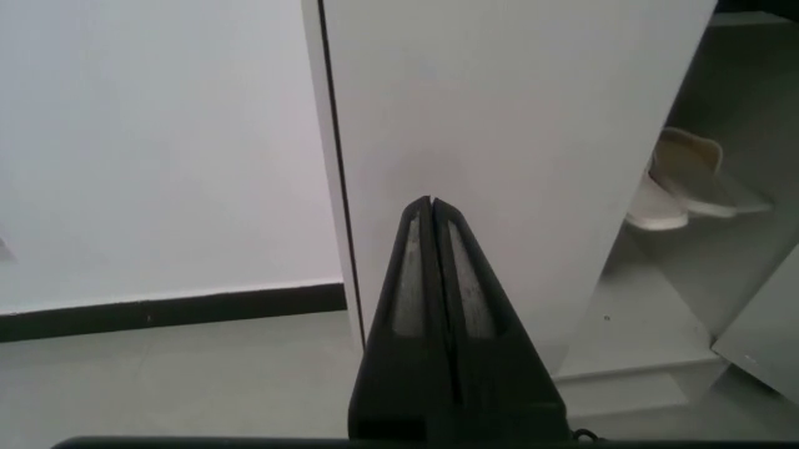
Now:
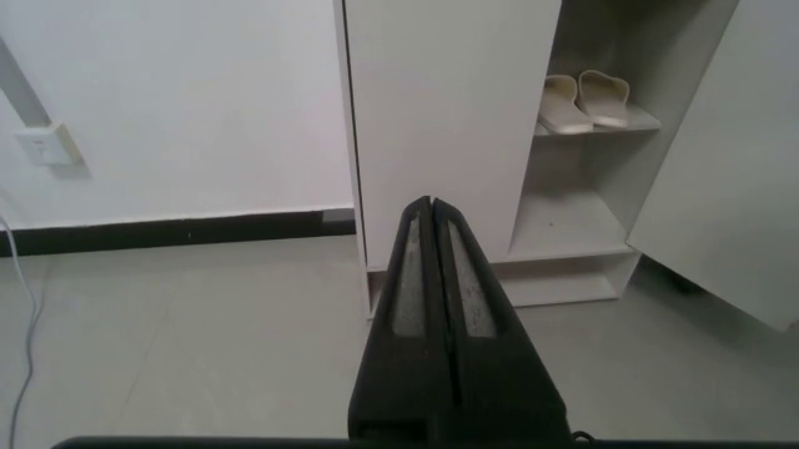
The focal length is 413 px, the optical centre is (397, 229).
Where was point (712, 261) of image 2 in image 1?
out of view
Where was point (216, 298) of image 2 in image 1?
[178, 409]
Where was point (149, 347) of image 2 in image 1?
out of view
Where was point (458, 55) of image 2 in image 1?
[512, 149]
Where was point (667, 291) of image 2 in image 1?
[752, 392]
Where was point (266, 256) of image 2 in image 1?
[243, 344]
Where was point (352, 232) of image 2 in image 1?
[345, 307]
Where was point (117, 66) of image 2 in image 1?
[29, 127]
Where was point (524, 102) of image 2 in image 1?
[606, 207]
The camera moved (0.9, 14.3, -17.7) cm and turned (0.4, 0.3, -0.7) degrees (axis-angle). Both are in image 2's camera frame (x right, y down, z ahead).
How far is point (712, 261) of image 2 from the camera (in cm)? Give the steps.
In image 1: out of view, so can't triangulate
Estimated depth ≈ 60.8 cm
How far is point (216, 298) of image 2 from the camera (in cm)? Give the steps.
In image 1: (178, 409)
Lens distortion: small
Corrected for the turn = (178, 409) rotated by (-0.4, -0.3, 0.7) degrees = (172, 410)
Parallax in y = 410 - 298 = 112 px
Pixels from centre = 410 - 229 = 181 px
Depth = (focal length × move down - pixels from centre × move ahead) / parallax = (413 × 14.3 - 181 × (-17.7)) / 112 = (5905.9 - (-3203.7)) / 112 = 9109.6 / 112 = 81.3 cm
